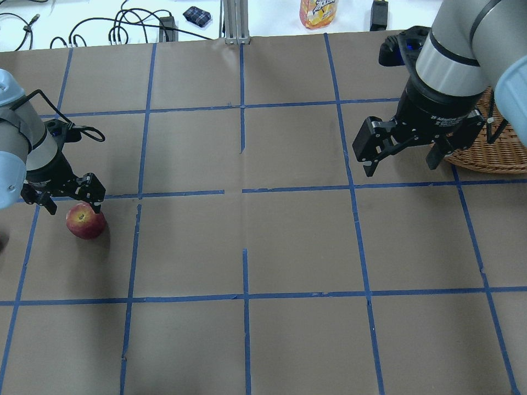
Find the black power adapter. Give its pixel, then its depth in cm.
(378, 13), 115.8 cm
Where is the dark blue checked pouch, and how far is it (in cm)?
(199, 17), 120.8 cm
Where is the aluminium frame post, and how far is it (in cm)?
(235, 12), 97.5 cm
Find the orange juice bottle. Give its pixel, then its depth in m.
(313, 13), 1.146 m
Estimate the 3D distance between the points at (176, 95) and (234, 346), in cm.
63.9
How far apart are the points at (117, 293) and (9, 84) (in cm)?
45.6
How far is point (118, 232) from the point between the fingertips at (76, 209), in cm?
11.4
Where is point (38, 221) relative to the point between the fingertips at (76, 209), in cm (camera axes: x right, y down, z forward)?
-12.7, 3.0, 9.7
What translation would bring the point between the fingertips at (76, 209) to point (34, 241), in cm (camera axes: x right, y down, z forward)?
-12.8, 7.3, 8.3
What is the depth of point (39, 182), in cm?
64.7
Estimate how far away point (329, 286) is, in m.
0.789
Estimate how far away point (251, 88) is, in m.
1.002
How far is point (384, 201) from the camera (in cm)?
85.8
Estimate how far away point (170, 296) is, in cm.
79.5
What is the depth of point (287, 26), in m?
1.202
